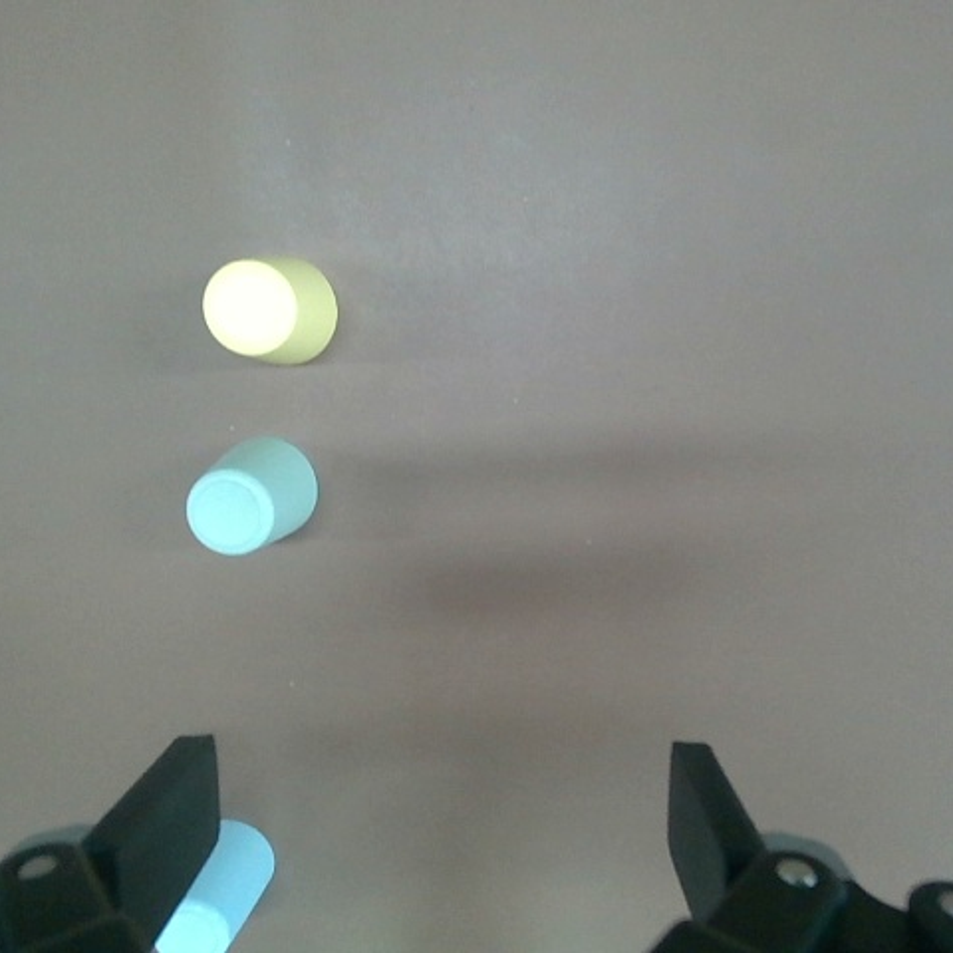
[request] Where does the light blue cup at (255, 497) sit laterally compared with the fingertips?
[reply] 14.1 centimetres to the left.
[request] How far should the end effector advance along its axis to be level with the light blue cup at (255, 497)?
[reply] About 32.5 centimetres.
